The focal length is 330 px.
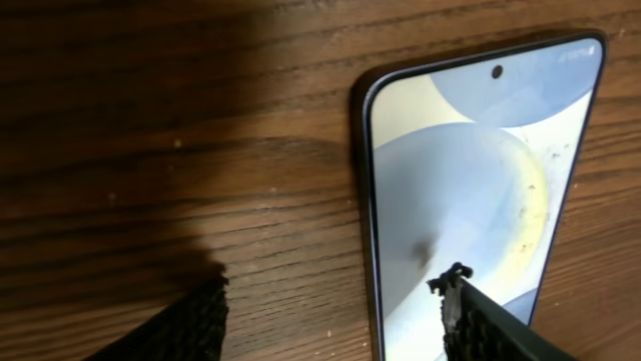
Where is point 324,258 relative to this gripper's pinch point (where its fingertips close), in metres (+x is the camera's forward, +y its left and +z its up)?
(0.008, -0.002, 0.009)

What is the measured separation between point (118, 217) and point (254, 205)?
0.105 ft

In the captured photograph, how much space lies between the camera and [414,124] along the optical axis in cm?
8.5

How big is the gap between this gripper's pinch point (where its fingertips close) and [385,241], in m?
0.026

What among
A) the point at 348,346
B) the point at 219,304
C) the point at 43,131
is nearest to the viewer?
the point at 43,131

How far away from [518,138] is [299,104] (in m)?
0.069

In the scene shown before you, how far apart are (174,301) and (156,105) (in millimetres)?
56

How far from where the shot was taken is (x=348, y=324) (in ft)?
0.399

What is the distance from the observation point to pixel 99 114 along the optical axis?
6.6 centimetres

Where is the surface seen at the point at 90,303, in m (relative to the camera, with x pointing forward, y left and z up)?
(0.084, 0.060, -0.032)

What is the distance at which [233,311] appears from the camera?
101mm

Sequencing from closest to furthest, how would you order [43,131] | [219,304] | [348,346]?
[43,131] → [219,304] → [348,346]

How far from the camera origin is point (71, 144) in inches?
2.64

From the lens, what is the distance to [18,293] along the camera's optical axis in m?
0.077

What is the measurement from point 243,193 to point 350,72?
1.59 inches

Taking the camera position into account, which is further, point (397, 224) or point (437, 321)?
point (437, 321)

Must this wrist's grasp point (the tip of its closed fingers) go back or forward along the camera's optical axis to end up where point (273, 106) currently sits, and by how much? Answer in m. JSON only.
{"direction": "back", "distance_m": 0.018}

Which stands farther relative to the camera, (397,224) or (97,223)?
(397,224)

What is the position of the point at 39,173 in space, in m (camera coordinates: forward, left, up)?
(0.067, 0.059, 0.002)

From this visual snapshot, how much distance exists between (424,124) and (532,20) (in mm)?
43

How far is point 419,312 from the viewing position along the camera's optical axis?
0.122 metres

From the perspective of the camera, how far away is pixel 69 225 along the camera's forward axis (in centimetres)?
7.4

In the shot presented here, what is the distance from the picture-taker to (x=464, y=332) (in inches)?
3.05

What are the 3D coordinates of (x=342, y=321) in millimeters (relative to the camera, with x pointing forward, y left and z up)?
(120, -8, -52)

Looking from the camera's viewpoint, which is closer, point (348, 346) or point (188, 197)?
point (188, 197)

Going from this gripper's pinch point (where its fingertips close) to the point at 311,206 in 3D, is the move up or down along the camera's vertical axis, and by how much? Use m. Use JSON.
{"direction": "up", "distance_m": 0.027}

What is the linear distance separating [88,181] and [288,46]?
5.3 cm
